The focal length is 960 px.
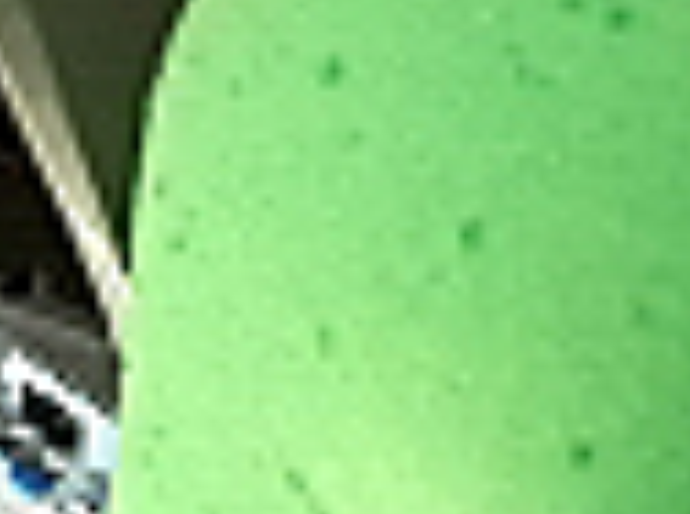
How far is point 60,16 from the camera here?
0.16 m

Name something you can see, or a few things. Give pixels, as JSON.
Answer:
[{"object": "sponge", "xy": [596, 322]}]

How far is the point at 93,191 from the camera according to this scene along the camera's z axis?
0.17 metres

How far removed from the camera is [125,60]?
0.17 meters

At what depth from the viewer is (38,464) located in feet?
1.45

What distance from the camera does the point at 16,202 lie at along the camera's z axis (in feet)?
0.60
